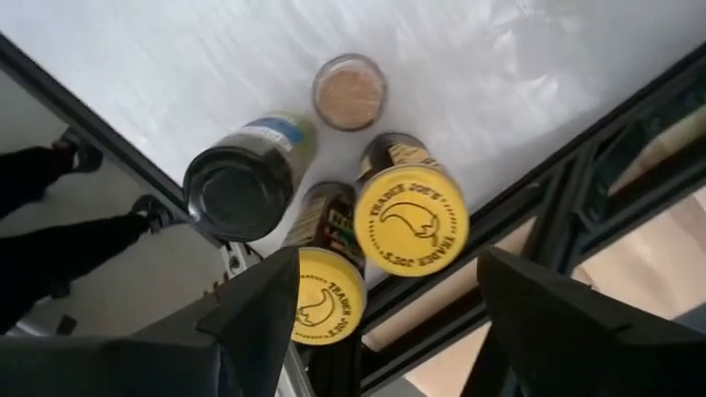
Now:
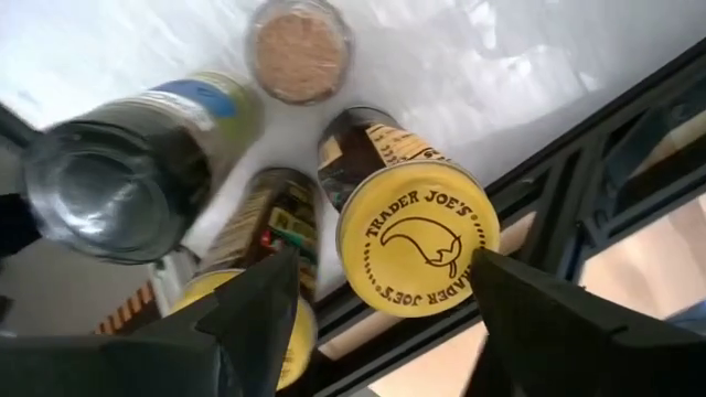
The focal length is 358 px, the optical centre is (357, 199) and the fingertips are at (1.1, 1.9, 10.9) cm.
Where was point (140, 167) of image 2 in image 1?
[256, 174]
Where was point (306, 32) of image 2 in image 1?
[354, 81]
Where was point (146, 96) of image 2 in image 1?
[249, 129]
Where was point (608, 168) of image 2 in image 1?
[598, 171]
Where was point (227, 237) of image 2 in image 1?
[298, 230]
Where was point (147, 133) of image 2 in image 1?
[257, 151]
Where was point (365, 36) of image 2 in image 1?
[395, 78]
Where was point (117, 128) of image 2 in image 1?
[239, 149]
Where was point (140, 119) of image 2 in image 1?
[251, 143]
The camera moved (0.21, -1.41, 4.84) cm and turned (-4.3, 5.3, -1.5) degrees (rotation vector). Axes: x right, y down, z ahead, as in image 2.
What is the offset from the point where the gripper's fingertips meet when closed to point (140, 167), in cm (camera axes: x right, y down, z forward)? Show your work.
Match in image 1: (256, 174)
Lens distortion: small
Without the rotation = (256, 174) rotated by (4.3, -5.3, 1.5) degrees = (219, 142)
Disparity in x = 219 - 140 = 79 px
Pixels from centre = 219 - 357 = -138 px
Depth = (focal length * move right - pixels from centre * move ahead) / disparity = (358 * 0.21 - (-138) * 4.84) / 79 = (75.18 - (-667.92)) / 79 = 743.1 / 79 = 9.4 cm
Right of the camera = (x - centre x) * depth / focal length = (140 - 357) * 9.4 / 358 = -5.7 cm
Down from the camera = (y - centre y) * depth / focal length = (167 - 199) * 9.4 / 358 = -0.8 cm
From the fingertips = (right, down, depth) - fingertips = (-5.7, -0.8, 9.4) - (1.1, 1.9, 10.9) = (-6.8, -2.7, -1.5) cm
Between the fingers? no
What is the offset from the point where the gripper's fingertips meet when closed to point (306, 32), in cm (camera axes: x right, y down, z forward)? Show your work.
Match in image 1: (354, 81)
Lens distortion: small, but the point shifts too little to triangulate reliably
Depth by eye ≈ 12.1 cm
Right of the camera = (x - centre x) * depth / focal length = (306 - 357) * 12.1 / 358 = -1.7 cm
Down from the camera = (y - centre y) * depth / focal length = (32 - 199) * 12.1 / 358 = -5.6 cm
From the fingertips = (right, down, depth) - fingertips = (-1.7, -5.6, 12.1) - (1.1, 1.9, 10.9) = (-2.8, -7.5, 1.2) cm
Between the fingers? no
